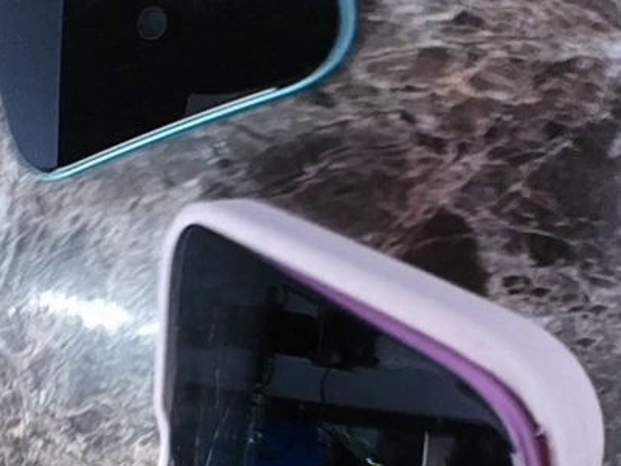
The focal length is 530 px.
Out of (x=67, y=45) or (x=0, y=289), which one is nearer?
(x=67, y=45)

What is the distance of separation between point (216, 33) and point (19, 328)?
0.276ft

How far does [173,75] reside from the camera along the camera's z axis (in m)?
0.084

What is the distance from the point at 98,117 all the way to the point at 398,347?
0.212 feet

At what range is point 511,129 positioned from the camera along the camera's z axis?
0.263ft

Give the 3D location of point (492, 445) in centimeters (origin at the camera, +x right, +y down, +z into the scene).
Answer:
(2.9, 3.3, 7.5)

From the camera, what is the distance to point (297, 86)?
79mm

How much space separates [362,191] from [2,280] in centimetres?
8.7

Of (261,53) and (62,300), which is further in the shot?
(62,300)

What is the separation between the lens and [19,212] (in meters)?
0.106

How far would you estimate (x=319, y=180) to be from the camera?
0.294 feet

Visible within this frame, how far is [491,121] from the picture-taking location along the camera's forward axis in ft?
0.265

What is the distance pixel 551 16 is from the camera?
74mm

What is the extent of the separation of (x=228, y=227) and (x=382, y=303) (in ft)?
0.097

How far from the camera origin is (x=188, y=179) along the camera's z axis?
95 millimetres

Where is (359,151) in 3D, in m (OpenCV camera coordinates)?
(0.008, -0.013, 0.087)

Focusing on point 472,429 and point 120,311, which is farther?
point 120,311

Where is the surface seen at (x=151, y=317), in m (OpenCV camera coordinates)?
(-0.032, 0.017, 0.104)

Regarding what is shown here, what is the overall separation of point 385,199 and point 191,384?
0.167ft

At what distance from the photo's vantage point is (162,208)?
0.098 m
